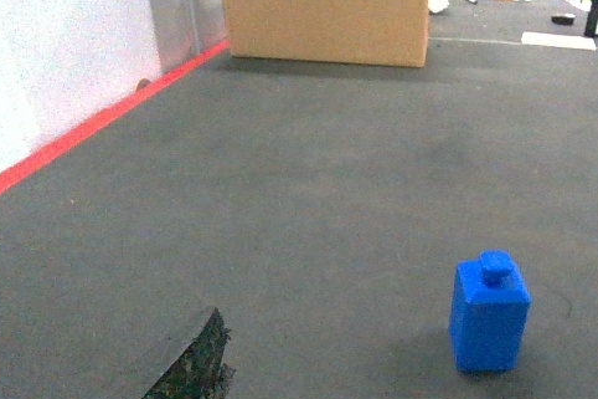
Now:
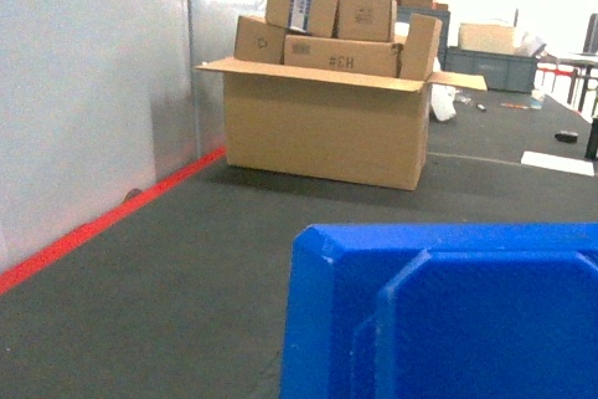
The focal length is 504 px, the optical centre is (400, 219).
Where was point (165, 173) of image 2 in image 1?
[170, 66]
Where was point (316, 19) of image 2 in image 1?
out of view
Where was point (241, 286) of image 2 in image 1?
[277, 145]
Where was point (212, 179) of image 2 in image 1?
[219, 68]
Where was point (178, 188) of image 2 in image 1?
[187, 76]
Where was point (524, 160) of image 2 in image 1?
[524, 40]
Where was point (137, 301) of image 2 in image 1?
[180, 161]
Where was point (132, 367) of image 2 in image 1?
[195, 207]
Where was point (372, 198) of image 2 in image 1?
[383, 75]
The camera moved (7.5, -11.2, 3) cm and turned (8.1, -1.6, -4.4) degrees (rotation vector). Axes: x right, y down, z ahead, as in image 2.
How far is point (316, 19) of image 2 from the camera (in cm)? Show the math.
Same point in image 1: out of view, so can't triangulate
Depth ≈ 110.6 cm
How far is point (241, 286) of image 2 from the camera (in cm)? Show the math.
Same point in image 1: (277, 145)
Lens distortion: small
Without the rotation = (277, 145) rotated by (-8.1, 1.6, 4.4) degrees = (296, 208)
Shift in y = 208 − 286 = -78 px
Pixels from centre = 208 − 219 = -11 px
Depth = (focal length × move down − pixels from centre × move ahead) ÷ shift = (504 × (-11.2) − (-11) × 3) ÷ (-78) = (-5644.8 − (-33)) ÷ (-78) = -5611.8 ÷ (-78) = 71.9 cm
